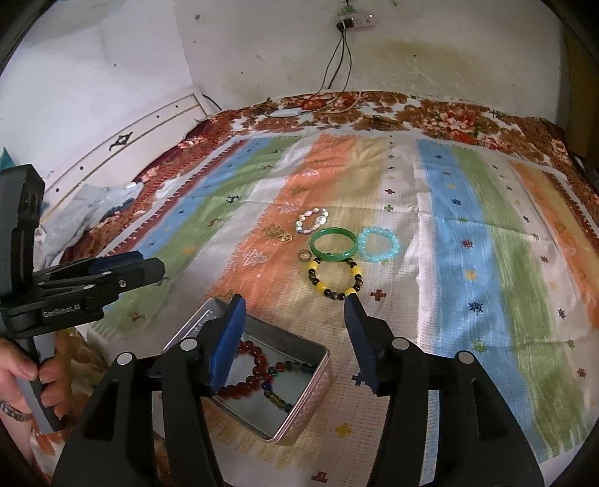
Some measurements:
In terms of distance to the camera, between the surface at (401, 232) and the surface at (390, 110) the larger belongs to the surface at (390, 110).
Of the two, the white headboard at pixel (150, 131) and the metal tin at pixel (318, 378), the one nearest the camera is the metal tin.
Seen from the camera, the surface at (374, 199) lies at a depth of 41 cm.
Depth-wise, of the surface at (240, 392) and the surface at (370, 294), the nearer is the surface at (240, 392).
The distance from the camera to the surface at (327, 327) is 25 cm.
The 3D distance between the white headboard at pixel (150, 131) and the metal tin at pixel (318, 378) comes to 124 cm.
